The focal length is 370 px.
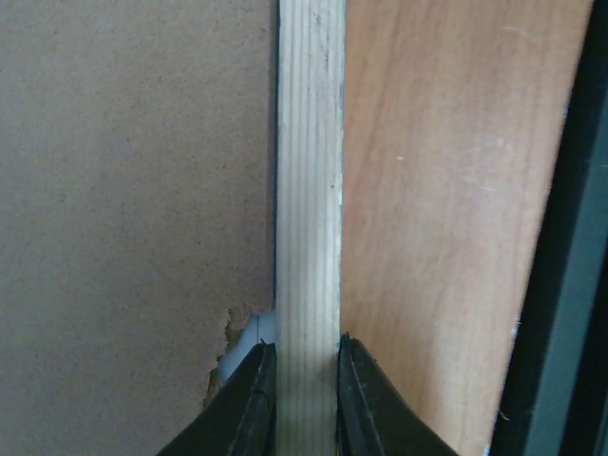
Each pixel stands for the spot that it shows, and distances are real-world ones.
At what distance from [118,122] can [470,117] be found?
0.098m

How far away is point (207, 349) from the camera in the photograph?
103mm

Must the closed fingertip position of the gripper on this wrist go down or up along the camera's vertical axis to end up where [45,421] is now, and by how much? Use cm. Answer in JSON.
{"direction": "down", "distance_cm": 2.1}

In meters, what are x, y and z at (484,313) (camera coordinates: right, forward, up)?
(0.049, 0.099, -0.023)

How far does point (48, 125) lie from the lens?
4.24 inches

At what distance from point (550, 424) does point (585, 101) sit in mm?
86

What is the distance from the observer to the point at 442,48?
0.324 ft

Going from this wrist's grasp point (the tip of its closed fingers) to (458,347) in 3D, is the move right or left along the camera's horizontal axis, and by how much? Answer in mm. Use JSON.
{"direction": "right", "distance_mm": 41}

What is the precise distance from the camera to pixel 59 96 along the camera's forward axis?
107 millimetres

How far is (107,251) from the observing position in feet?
0.351

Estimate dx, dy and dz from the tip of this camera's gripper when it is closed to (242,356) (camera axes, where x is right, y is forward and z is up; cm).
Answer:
(-1.7, 0.6, 0.0)

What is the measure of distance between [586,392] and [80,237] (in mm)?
146

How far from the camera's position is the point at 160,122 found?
105mm

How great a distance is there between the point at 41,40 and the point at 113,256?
0.066 metres

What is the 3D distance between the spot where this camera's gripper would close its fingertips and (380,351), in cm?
2.2

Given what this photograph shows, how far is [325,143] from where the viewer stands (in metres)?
0.089

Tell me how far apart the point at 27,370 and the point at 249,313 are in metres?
0.070

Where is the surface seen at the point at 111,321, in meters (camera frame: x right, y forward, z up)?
(-0.055, 0.107, -0.027)

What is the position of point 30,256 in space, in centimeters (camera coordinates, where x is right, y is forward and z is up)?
(-8.0, 10.8, -0.8)

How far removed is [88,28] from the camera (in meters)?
0.105

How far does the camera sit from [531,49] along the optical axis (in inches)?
3.80

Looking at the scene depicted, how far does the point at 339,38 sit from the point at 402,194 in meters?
0.042
